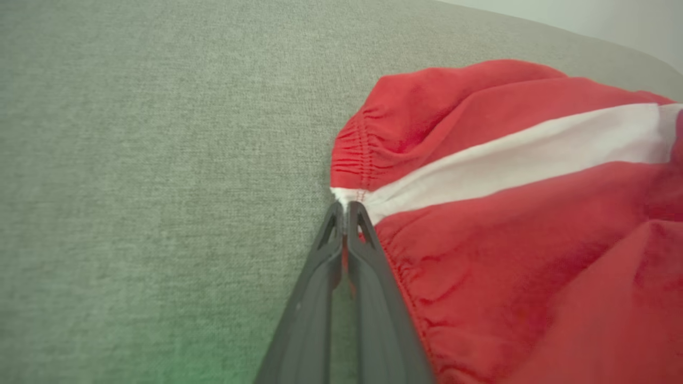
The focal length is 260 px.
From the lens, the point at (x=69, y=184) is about 0.09 meters away.
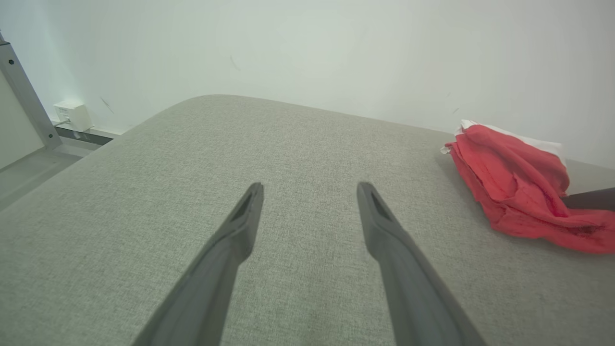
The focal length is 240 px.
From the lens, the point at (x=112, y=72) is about 0.67 meters away.
